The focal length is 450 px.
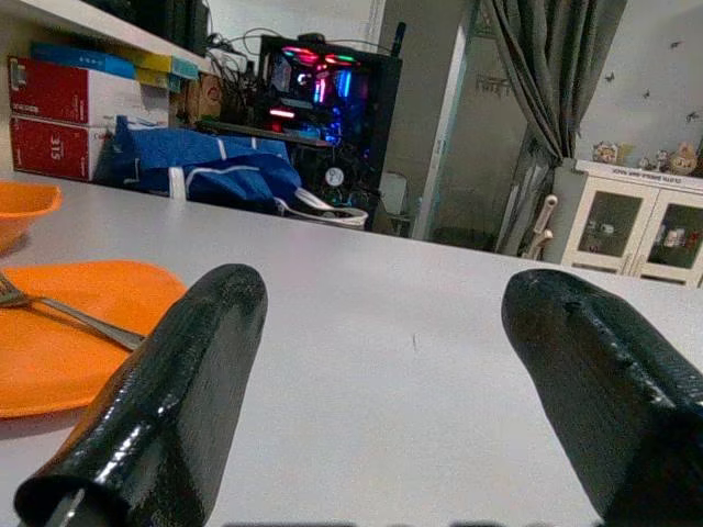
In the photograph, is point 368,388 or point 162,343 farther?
point 368,388

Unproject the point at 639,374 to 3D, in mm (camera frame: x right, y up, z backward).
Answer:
(41, -16, -63)

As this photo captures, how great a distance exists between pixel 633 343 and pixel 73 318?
0.366m

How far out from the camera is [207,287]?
8.5 centimetres

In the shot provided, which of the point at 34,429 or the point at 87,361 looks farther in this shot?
the point at 87,361

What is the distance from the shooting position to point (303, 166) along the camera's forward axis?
3.613 ft

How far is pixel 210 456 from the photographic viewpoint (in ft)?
0.235

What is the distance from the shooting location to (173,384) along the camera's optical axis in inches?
2.42

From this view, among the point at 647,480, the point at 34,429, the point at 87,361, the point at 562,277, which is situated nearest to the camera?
the point at 647,480

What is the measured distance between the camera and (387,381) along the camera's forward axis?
33.1 centimetres

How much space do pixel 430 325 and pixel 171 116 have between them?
3.279ft

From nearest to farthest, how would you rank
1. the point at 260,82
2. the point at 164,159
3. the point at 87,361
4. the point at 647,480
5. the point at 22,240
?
the point at 647,480 → the point at 87,361 → the point at 22,240 → the point at 164,159 → the point at 260,82

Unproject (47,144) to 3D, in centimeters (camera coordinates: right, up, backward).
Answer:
(-57.3, 22.2, -84.2)

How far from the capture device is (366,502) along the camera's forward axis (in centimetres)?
22.1

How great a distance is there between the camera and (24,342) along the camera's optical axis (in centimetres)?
29.6

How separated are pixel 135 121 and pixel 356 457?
82.4 cm

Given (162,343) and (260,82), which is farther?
(260,82)

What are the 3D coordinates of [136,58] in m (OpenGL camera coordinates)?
(-0.448, 0.426, -0.933)

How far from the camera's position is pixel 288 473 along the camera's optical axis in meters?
0.231

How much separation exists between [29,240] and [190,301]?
52.3 cm

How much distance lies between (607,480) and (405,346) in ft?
1.064

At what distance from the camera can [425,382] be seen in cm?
33.7

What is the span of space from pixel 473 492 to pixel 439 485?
0.018 meters
